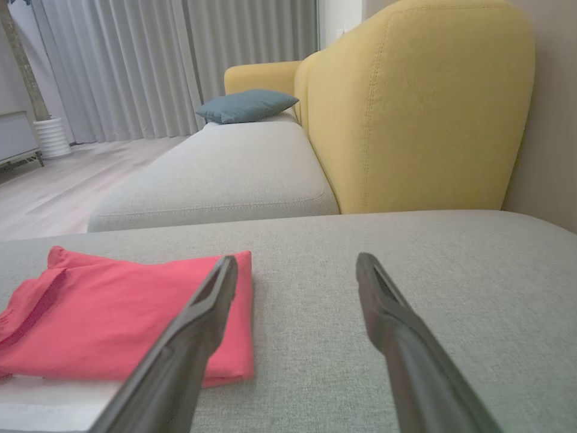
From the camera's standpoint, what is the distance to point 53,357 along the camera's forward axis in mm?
185

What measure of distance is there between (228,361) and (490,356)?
7.33 inches

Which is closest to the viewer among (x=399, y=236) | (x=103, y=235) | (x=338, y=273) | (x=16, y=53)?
(x=338, y=273)

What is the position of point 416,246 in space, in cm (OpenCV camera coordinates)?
(15.2, 3.6, 34.6)

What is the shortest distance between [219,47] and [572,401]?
12.771 ft

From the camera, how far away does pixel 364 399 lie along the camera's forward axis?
17.9 centimetres

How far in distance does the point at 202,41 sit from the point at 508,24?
11.676ft

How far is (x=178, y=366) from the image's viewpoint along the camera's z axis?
0.06 m

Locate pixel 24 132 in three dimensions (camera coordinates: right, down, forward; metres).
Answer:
(-2.271, -0.730, 2.570)

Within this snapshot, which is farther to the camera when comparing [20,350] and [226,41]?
[226,41]

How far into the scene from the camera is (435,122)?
0.50m

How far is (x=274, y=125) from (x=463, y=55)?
101.9cm

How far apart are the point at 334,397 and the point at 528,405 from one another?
0.399 feet

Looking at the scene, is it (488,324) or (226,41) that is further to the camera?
(226,41)

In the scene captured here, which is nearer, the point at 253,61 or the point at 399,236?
the point at 399,236

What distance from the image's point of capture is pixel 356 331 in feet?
0.75

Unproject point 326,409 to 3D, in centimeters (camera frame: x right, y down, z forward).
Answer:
(2.4, 12.1, 17.5)

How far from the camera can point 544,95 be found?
50.1 cm

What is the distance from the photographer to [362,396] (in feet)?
0.59

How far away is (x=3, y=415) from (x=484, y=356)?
1.099 ft

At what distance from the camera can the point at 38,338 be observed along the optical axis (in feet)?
0.66

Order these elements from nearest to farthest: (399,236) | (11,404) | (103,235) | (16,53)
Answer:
(11,404), (399,236), (103,235), (16,53)

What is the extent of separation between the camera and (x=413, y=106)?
0.49 meters
